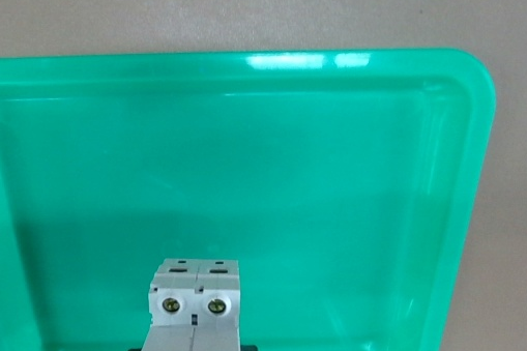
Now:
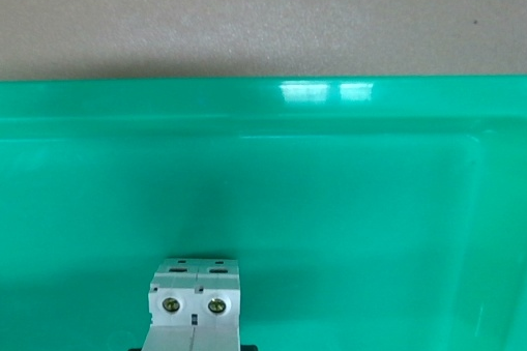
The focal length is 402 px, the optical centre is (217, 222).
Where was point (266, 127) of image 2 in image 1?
[278, 86]
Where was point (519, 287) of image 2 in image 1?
[450, 194]
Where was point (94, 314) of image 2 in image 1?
[152, 227]
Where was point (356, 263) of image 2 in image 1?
[341, 185]
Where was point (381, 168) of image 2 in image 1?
[358, 115]
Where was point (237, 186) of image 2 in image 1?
[257, 130]
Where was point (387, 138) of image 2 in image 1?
[362, 93]
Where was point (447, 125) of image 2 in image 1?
[402, 83]
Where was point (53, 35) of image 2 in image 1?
[131, 23]
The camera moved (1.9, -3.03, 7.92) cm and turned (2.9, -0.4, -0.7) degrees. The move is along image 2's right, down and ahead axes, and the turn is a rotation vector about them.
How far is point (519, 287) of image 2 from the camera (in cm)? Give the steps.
Same point in image 1: (450, 194)
Lens distortion: small
Without the rotation = (450, 194) rotated by (-2.9, 0.4, 0.7) degrees = (453, 217)
Shift in y = 217 - 287 = -70 px
Pixels from centre = 217 - 222 = -5 px
Depth = (focal length * move down - pixels from centre * move ahead) / shift = (402 * (-3.03) - (-5) * 7.92) / (-70) = (-1218.06 - (-39.6)) / (-70) = -1178.46 / (-70) = 16.8 cm
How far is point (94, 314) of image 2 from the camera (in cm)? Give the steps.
Same point in image 1: (152, 227)
Lens distortion: small
Without the rotation = (152, 227) rotated by (-2.9, 0.4, 0.7) degrees = (155, 247)
Shift in y = 247 - 314 = -67 px
Pixels from centre = 247 - 222 = 25 px
Depth = (focal length * move down - pixels from centre * move ahead) / shift = (402 * (-3.03) - 25 * 7.92) / (-67) = (-1218.06 - 198) / (-67) = -1416.06 / (-67) = 21.1 cm
